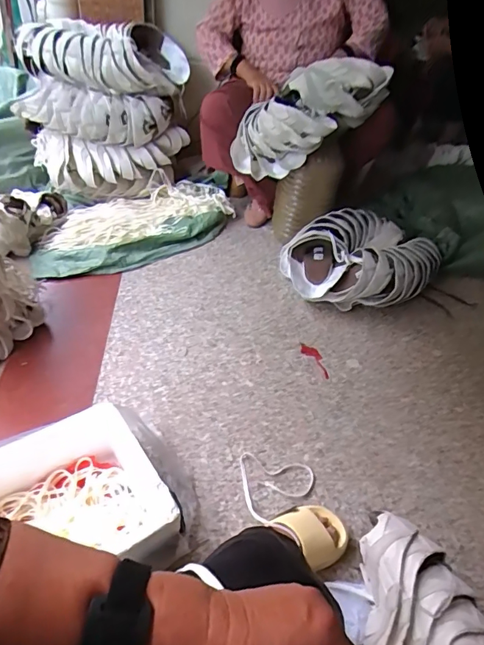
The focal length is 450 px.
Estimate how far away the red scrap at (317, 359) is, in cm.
116.5
